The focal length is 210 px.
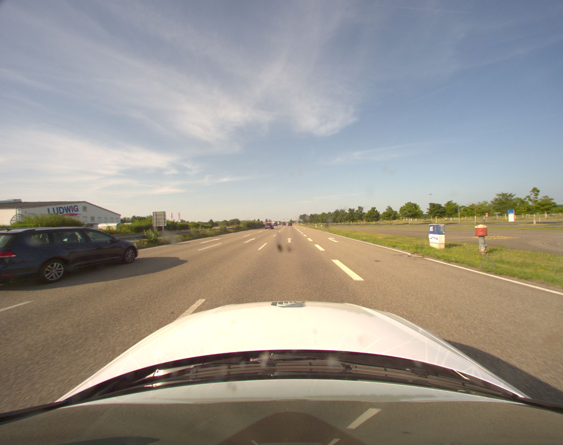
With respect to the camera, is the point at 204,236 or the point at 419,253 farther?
the point at 204,236

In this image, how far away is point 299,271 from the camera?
258 inches

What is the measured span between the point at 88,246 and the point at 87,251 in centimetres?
14

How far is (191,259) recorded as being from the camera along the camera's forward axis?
29.5 ft

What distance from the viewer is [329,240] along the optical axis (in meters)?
17.6

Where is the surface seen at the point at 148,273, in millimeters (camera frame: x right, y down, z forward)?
(-4242, 1603, 6510)

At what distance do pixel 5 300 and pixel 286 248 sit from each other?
1024cm

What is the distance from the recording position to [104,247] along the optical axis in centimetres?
713

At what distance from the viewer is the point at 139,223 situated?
4263 centimetres

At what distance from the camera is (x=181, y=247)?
13.9 metres

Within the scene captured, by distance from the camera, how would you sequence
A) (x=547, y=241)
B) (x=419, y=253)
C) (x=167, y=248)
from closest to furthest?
(x=419, y=253) → (x=167, y=248) → (x=547, y=241)

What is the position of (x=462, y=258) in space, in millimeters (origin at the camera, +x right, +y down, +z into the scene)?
(6789, 1395, 8088)

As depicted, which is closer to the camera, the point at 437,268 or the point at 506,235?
the point at 437,268

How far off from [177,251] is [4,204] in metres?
61.3

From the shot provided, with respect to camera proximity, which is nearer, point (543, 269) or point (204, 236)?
point (543, 269)

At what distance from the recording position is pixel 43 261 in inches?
211

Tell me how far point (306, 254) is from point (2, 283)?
9177mm

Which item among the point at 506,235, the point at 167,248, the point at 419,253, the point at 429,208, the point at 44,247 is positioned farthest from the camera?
the point at 429,208

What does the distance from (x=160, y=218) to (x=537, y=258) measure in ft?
139

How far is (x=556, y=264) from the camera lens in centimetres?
724

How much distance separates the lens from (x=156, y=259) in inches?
357

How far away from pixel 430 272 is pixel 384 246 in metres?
6.57

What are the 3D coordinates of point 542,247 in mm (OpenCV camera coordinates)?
(18710, 1888, 15343)
